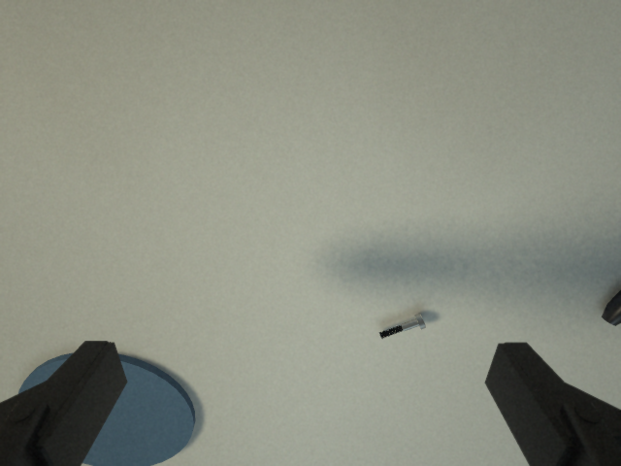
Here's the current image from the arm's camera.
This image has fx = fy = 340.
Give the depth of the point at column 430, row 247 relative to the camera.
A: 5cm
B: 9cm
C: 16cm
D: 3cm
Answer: C
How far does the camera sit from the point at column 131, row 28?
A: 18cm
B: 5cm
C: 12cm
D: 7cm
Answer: C
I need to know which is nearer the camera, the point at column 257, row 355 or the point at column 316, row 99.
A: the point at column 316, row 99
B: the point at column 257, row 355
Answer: A
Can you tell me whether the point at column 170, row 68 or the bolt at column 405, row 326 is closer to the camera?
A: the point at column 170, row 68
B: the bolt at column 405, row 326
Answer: A
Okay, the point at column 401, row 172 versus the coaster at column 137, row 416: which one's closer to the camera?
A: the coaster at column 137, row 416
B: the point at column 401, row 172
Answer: B
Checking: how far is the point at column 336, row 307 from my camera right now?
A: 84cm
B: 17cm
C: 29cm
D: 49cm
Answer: B
